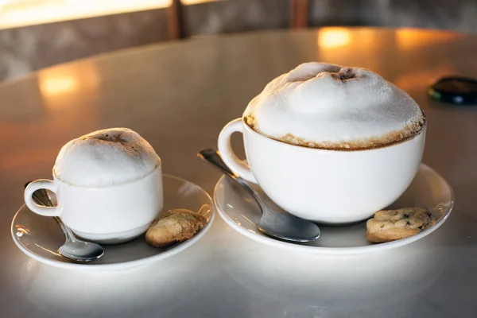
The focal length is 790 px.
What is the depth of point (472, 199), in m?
0.588
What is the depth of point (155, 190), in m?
0.520
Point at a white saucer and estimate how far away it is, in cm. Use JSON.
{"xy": [338, 235], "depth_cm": 51.4}
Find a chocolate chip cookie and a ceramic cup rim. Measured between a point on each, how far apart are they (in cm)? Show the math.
Chocolate chip cookie: at (397, 224), depth ≈ 49.8 cm
Ceramic cup rim: at (333, 149), depth ≈ 48.6 cm
Offset in the image plane ≈ 6.3 cm
Depth offset = 49.8 − 48.6 = 1.2 cm
Straight-line distance = √(offset in the image plane² + depth offset²) = √(6.3² + 1.2²) = 6.4 cm
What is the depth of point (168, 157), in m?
0.690
